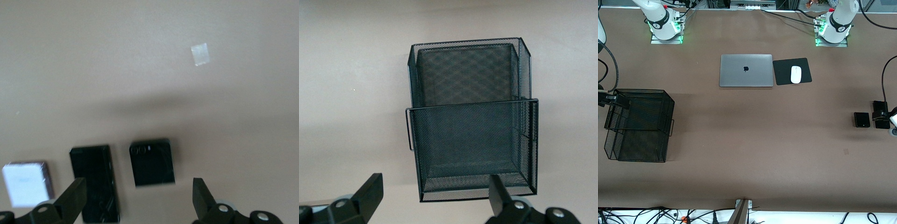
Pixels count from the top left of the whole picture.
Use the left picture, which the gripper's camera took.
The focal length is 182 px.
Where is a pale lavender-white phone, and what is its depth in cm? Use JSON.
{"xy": [25, 183], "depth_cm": 33.2}
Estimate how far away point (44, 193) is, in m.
0.334
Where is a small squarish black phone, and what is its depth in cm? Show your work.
Pixel: (152, 164)
Endpoints: (148, 140), (154, 184)
Apparent span = √((154 − 148)² + (184 − 140)²) = 44 px
Real span ≈ 8.1 cm
Depth = focal length × real span ÷ apparent span = 182 × 8.1 ÷ 44 = 33.5 cm
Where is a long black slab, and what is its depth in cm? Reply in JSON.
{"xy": [93, 179], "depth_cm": 32.9}
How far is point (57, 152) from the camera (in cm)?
33.4
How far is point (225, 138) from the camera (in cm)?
31.3
